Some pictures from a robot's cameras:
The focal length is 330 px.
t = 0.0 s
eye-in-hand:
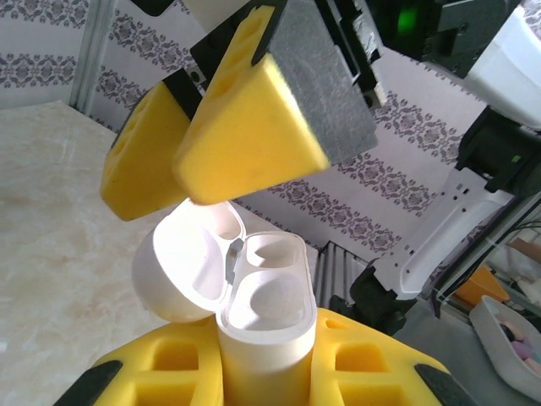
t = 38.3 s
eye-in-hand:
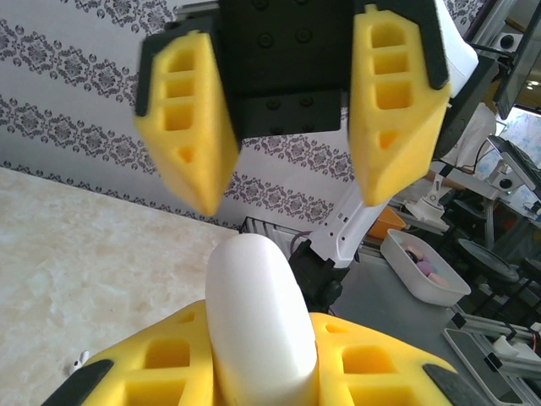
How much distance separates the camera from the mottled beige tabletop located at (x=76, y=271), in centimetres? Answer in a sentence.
That's 47.8cm.

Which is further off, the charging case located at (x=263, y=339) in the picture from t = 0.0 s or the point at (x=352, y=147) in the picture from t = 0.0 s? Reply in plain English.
The point at (x=352, y=147) in the picture from t = 0.0 s, I'd say.

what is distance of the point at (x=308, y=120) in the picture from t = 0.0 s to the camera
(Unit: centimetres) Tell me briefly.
Maybe 9.0cm.

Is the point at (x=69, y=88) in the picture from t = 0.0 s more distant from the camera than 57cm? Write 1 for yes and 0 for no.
1

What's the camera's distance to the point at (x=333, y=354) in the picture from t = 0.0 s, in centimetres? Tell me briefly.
Somewhere near 6.5cm.

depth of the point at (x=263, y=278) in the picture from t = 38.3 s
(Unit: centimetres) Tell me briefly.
About 7.0cm from the camera.

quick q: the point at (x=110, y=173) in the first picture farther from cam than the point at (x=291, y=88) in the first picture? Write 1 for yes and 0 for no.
1

